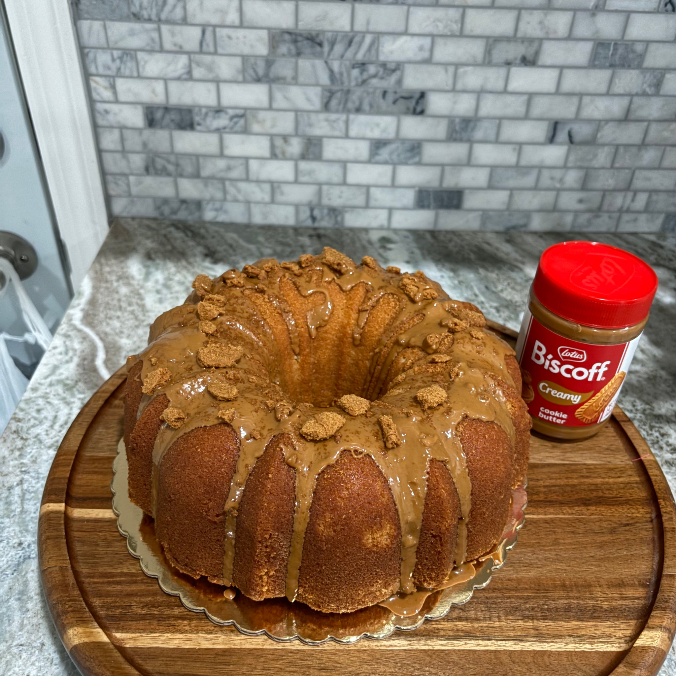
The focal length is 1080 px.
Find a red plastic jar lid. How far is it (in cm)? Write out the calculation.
Pixel: (595, 285)
Opposite edges: (537, 272), (653, 295)
Apparent size = sqrt((653 - 537)^2 + (295 - 272)^2) = 118 px
Physical size: about 7.7 cm
Depth = focal length * physical size / apparent size = 1080 * 7.7 / 118 = 70.5 cm
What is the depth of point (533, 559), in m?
0.68
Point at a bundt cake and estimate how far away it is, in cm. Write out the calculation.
Pixel: (324, 430)
Opposite edges: (124, 423), (526, 440)
Apparent size = sqrt((526 - 124)^2 + (440 - 423)^2) = 402 px
Physical size: about 24.3 cm
Depth = focal length * physical size / apparent size = 1080 * 24.3 / 402 = 65.3 cm
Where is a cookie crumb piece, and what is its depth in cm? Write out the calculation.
Pixel: (219, 355)
Opposite edges: (197, 357), (243, 353)
Apparent size = sqrt((243 - 197)^2 + (357 - 353)^2) = 46 px
Physical size: about 2.9 cm
Depth = focal length * physical size / apparent size = 1080 * 2.9 / 46 = 68.1 cm
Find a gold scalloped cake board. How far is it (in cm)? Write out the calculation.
Pixel: (283, 609)
Opposite edges: (141, 565), (465, 602)
Apparent size = sqrt((465 - 141)^2 + (602 - 565)^2) = 326 px
Physical size: about 19.5 cm
Depth = focal length * physical size / apparent size = 1080 * 19.5 / 326 = 64.6 cm
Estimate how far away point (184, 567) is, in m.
0.66
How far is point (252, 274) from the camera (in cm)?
76.5
